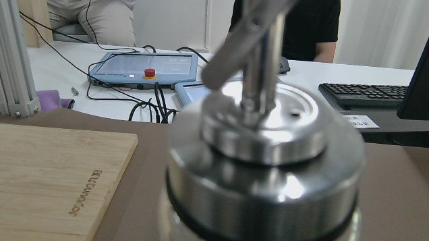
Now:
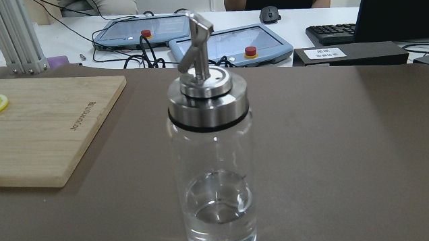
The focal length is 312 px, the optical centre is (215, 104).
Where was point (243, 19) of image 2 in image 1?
hidden
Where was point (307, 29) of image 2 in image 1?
[320, 86]
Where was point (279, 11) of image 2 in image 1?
[288, 62]
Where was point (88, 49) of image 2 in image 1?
[81, 82]
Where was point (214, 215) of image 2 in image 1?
out of view
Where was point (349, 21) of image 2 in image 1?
[363, 81]
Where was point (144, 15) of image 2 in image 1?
[144, 49]
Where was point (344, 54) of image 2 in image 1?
[376, 124]
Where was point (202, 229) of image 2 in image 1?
out of view
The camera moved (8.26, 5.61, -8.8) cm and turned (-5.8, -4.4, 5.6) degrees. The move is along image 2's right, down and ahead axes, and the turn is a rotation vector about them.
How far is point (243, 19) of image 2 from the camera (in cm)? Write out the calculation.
Match in image 1: hidden, so can't triangulate
Estimated depth ≈ 111.6 cm
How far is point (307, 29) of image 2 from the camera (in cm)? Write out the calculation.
Match in image 1: (320, 86)
Lens distortion: small
Corrected for the turn = (320, 86) rotated by (5.8, 4.4, -5.6) degrees = (345, 41)
Disparity in x = 345 - 307 = 38 px
Pixels from centre = 345 - 215 = 130 px
Depth = (focal length * move right - pixels from centre * move ahead) / disparity = (312 * 8.26 - 130 * (-8.8)) / 38 = (2577.12 - (-1144)) / 38 = 3721.12 / 38 = 97.9 cm
